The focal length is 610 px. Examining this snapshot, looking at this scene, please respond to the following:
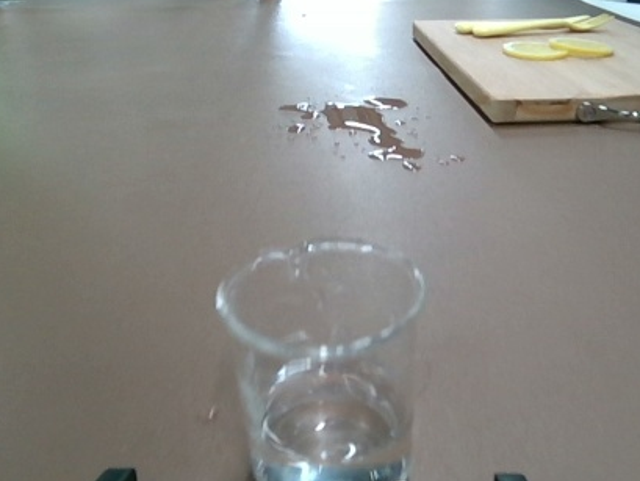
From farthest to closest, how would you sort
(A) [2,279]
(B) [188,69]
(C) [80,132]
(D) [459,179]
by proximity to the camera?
(B) [188,69]
(C) [80,132]
(D) [459,179]
(A) [2,279]

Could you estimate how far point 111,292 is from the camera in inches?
10.01

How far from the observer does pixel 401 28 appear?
0.753m

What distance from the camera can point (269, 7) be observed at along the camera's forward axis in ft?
3.129

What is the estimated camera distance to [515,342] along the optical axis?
0.212 m

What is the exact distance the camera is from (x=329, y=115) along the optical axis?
0.457 m

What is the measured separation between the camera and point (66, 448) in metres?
0.180

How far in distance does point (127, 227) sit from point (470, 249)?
0.167 metres

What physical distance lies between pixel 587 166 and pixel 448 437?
0.774ft

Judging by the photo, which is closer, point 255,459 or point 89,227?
point 255,459

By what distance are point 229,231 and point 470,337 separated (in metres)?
0.134

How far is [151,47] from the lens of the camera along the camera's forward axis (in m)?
0.697

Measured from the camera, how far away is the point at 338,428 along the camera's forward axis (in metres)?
0.170

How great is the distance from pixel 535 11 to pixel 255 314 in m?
0.781

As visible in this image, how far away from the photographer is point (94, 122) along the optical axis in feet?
1.513

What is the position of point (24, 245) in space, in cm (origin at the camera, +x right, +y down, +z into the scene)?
(-13.9, 0.2, 29.4)

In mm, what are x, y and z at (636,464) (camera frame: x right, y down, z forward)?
(89, 63, 162)

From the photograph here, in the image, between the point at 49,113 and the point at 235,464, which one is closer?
the point at 235,464

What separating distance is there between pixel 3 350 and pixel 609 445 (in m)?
0.206

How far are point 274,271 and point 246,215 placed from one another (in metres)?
0.061

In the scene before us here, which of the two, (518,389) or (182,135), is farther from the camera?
(182,135)

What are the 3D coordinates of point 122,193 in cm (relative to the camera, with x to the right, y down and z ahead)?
(-10.9, -2.6, 34.4)

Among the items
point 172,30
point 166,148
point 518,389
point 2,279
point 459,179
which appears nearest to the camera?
point 518,389
